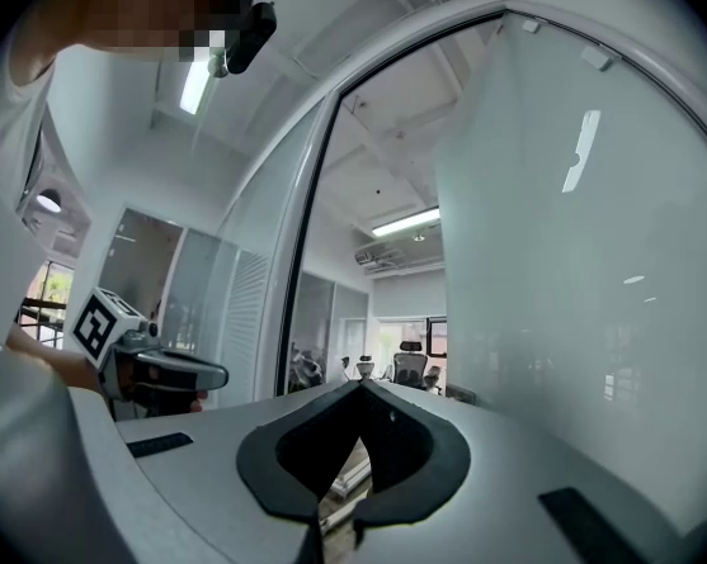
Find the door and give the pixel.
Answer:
(578,284)

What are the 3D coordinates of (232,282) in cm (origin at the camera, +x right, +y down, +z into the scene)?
(-56.4, -0.2, 81.3)

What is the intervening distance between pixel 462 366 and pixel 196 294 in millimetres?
2853

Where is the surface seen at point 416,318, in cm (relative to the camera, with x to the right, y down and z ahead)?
(145.6, 84.2, 422.2)

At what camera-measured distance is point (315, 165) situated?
0.574 metres

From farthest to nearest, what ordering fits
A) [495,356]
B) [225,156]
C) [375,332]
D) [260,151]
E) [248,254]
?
[375,332], [225,156], [260,151], [248,254], [495,356]

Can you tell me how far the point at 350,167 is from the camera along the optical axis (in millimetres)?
2808

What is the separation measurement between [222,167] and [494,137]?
3.346 meters

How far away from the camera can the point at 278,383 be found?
396 millimetres

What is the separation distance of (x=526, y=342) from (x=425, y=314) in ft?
12.824

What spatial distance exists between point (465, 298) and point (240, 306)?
2.737ft

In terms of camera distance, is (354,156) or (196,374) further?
(354,156)

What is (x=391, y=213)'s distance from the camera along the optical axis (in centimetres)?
368.4

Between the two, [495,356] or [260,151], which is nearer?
[495,356]

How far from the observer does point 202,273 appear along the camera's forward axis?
7.117ft

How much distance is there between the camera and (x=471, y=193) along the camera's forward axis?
634 millimetres

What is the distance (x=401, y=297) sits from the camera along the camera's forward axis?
4.472 meters

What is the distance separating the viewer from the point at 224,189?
7.832 feet
